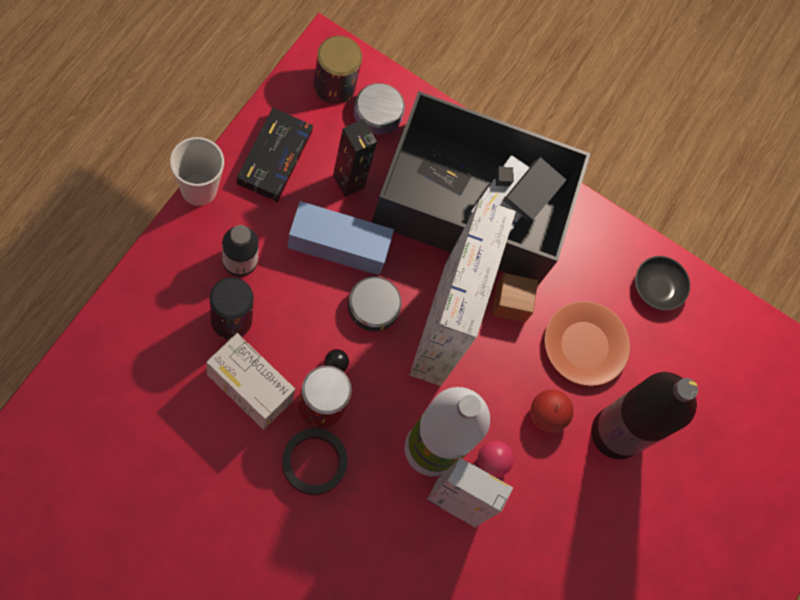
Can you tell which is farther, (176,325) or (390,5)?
(390,5)

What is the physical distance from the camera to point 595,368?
1.934 metres

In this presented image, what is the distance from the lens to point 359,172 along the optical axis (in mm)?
1895

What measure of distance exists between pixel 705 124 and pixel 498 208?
1.468m

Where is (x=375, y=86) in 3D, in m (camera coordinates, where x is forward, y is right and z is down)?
(2.003, -0.042, -0.364)

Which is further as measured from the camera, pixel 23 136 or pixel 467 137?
pixel 23 136

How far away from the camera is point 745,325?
2.001 meters

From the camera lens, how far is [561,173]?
2007 millimetres

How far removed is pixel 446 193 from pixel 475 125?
0.127 m

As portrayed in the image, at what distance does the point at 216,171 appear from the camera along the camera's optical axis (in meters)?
1.901

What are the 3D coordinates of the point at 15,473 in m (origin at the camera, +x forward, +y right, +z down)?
(1.762, -0.576, 0.260)

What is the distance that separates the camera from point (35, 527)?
5.716 feet

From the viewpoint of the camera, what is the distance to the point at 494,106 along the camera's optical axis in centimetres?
290.6

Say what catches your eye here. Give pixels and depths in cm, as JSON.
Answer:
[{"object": "block", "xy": [534, 189], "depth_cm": 189.5}]

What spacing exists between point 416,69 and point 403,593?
1.514 m

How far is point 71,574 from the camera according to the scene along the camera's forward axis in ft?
5.673

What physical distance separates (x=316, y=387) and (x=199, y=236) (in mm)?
349

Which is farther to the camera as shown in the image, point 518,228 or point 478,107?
point 478,107
